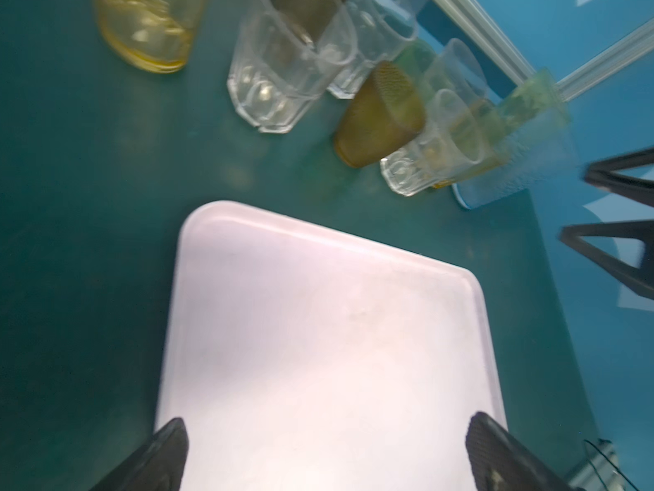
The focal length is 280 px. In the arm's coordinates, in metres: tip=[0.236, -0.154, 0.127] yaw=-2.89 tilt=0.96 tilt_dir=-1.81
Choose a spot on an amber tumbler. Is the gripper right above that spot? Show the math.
Amber tumbler: at (383, 121)
Spot straight below the gripper: (226, 403)
Error right in the image ≈ 0.094 m
Error up in the image ≈ 0.216 m
Image right, in the arm's axes = (cos(yaw), sin(yaw)) = (cos(-2.89), sin(-2.89)) = (-0.969, -0.249)
Image up, in the arm's axes = (-sin(yaw), cos(yaw)) = (0.249, -0.969)
Move = error right × image right + error up × image up = 0.094 × (-0.969, -0.249) + 0.216 × (0.249, -0.969) = (-0.037, -0.233) m
Target = tip + move = (0.236, -0.154) + (-0.037, -0.233) = (0.199, -0.387) m
Length of the move = √((-0.037)² + (-0.233)²) = 0.236 m
Lined up (within 0.02 m)? 0.236 ≥ 0.02, so no
